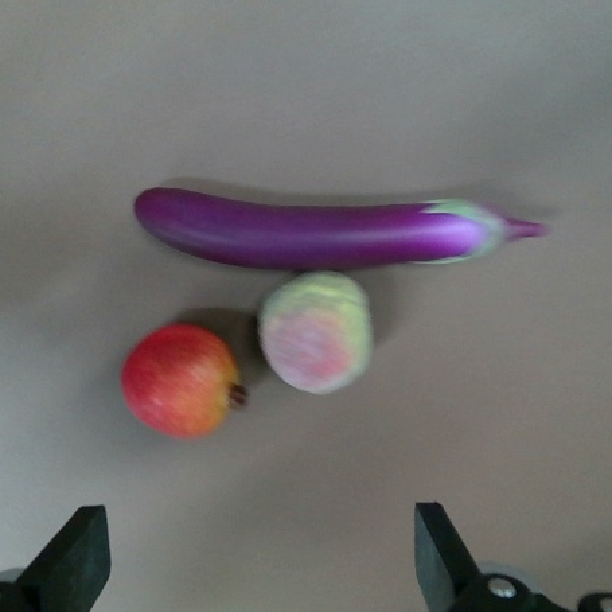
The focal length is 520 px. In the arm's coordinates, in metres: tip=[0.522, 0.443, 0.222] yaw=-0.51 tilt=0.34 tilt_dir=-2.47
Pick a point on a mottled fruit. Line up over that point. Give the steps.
Mottled fruit: at (316, 332)
Going straight down, the gripper lands at: (310, 313)
Gap right in the picture ≈ 0.004 m
Gap up in the picture ≈ -0.011 m
Picture right, in the arm's axes = (cos(yaw), sin(yaw)) = (cos(-0.51), sin(-0.51)) = (0.873, -0.488)
Picture up, in the arm's axes = (-sin(yaw), cos(yaw)) = (0.488, 0.873)
Move = gap right * picture right + gap up * picture up = 0.004 * (0.873, -0.488) + (-0.011) * (0.488, 0.873) = (-0.002, -0.012) m
Target = tip + move = (0.522, 0.443) + (-0.002, -0.012) = (0.520, 0.431) m
Distance to move = sqrt((-0.002)^2 + (-0.012)^2) = 0.012 m
Lined up already (within 0.02 m)? 0.012 < 0.02, so yes
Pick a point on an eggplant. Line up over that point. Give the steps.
Eggplant: at (319, 233)
Going straight down, the gripper lands at: (310, 313)
Gap right in the picture ≈ 0.002 m
Gap up in the picture ≈ 0.043 m
Picture right, in the arm's axes = (cos(yaw), sin(yaw)) = (cos(-0.51), sin(-0.51)) = (0.873, -0.488)
Picture up, in the arm's axes = (-sin(yaw), cos(yaw)) = (0.488, 0.873)
Move = gap right * picture right + gap up * picture up = 0.002 * (0.873, -0.488) + 0.043 * (0.488, 0.873) = (0.023, 0.037) m
Target = tip + move = (0.522, 0.443) + (0.023, 0.037) = (0.545, 0.480) m
Distance to move = sqrt(0.023^2 + 0.037^2) = 0.044 m
Lined up already (within 0.02 m)? 0.044 >= 0.02, so no
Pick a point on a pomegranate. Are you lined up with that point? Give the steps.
Pomegranate: at (180, 382)
Going straight down, the gripper lands at: (310, 313)
Gap right in the picture ≈ -0.083 m
Gap up in the picture ≈ -0.050 m
Picture right, in the arm's axes = (cos(yaw), sin(yaw)) = (cos(-0.51), sin(-0.51)) = (0.873, -0.488)
Picture up, in the arm's axes = (-sin(yaw), cos(yaw)) = (0.488, 0.873)
Move = gap right * picture right + gap up * picture up = -0.083 * (0.873, -0.488) + (-0.050) * (0.488, 0.873) = (-0.097, -0.003) m
Target = tip + move = (0.522, 0.443) + (-0.097, -0.003) = (0.425, 0.440) m
Distance to move = sqrt((-0.097)^2 + (-0.003)^2) = 0.097 m
Lined up (within 0.02 m)? 0.097 >= 0.02, so no
